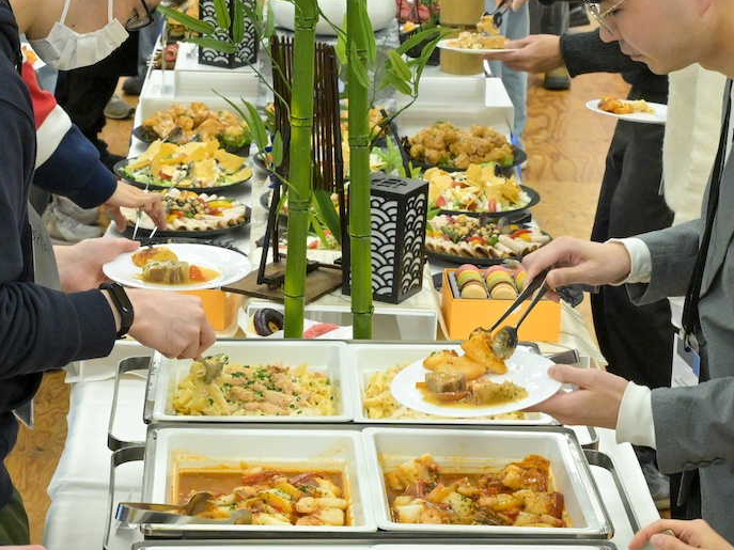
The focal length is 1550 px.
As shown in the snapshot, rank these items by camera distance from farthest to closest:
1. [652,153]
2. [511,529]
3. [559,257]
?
[652,153] → [559,257] → [511,529]

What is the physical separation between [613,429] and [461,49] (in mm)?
1940

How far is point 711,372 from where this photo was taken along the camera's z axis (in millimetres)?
1958

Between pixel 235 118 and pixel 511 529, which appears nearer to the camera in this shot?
pixel 511 529

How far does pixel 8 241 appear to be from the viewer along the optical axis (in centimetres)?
178

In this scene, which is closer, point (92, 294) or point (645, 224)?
point (92, 294)

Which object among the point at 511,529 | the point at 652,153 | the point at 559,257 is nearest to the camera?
the point at 511,529

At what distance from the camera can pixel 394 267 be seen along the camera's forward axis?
274cm

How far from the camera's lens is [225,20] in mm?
2409

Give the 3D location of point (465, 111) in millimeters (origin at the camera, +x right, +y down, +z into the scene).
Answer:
(256, -426, 4029)

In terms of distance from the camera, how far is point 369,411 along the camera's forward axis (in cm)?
220

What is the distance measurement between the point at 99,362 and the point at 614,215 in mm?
1413

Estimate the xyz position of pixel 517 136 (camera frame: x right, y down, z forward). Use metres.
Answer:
(0.53, -0.49, 5.47)

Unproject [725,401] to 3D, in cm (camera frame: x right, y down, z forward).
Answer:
(42, 15, 182)

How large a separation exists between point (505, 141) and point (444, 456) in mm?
1717

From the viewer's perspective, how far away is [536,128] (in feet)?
21.1

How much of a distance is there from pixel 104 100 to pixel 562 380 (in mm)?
3806

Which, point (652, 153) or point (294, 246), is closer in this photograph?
point (294, 246)

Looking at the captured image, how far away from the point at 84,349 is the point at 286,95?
2.52 feet

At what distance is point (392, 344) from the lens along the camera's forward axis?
7.66 ft

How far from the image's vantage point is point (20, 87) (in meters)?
1.81

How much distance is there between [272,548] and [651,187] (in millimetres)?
1951

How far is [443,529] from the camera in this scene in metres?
1.89
